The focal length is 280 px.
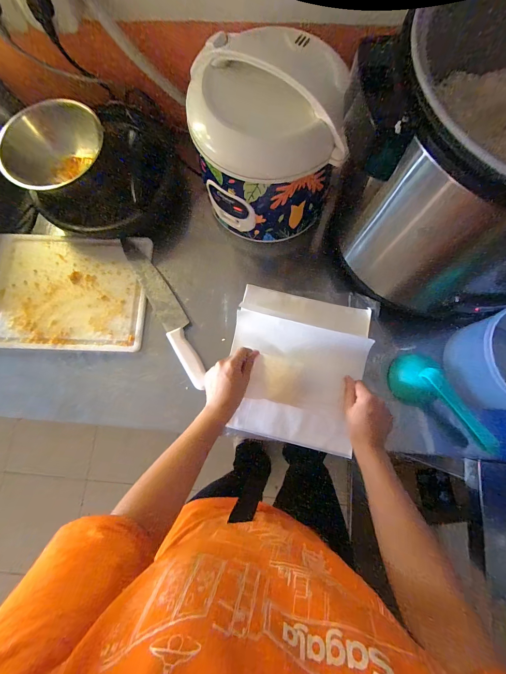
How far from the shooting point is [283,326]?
515mm

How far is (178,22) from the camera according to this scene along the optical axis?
0.478m

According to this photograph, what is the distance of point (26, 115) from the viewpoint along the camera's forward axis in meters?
0.490

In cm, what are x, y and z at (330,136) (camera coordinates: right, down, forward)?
(10.8, -27.9, 38.6)

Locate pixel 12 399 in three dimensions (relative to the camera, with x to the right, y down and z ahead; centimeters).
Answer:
(-49.8, 12.9, 57.4)

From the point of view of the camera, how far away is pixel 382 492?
0.393 metres

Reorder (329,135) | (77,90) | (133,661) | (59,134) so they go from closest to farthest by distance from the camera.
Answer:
1. (133,661)
2. (329,135)
3. (77,90)
4. (59,134)

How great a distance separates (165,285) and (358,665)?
0.557 meters

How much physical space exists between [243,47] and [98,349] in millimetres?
536

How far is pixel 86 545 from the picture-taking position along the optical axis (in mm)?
269

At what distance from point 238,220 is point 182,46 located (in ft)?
1.057

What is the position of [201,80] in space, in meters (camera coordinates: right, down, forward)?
(-0.072, -0.361, 0.389)

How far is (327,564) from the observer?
305 mm

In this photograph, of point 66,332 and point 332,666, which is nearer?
point 332,666

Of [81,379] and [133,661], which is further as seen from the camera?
[81,379]

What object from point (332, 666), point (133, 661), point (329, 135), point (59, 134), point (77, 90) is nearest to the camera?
point (133, 661)

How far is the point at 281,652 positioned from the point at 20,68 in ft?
2.750

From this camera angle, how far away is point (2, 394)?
0.575m

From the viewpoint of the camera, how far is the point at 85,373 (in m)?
0.551

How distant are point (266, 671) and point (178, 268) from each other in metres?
0.572

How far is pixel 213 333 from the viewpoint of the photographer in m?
0.552

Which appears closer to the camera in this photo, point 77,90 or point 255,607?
point 255,607

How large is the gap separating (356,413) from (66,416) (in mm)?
552
